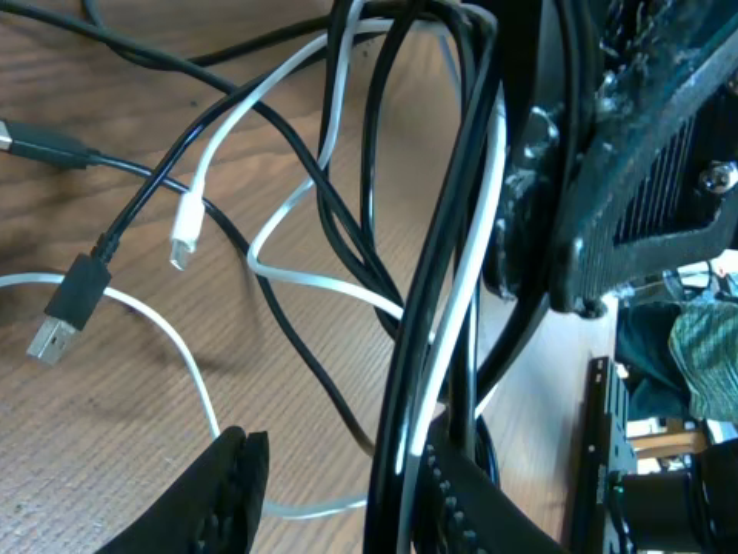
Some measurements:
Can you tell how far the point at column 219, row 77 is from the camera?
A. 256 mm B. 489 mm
A. 256 mm
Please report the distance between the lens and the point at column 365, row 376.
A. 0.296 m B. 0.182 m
A. 0.296 m
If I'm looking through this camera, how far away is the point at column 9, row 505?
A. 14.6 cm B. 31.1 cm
A. 14.6 cm
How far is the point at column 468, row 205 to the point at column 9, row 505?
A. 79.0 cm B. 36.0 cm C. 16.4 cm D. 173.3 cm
C. 16.4 cm
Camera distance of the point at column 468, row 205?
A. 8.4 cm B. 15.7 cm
A. 8.4 cm
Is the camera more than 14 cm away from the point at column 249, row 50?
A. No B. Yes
B. Yes
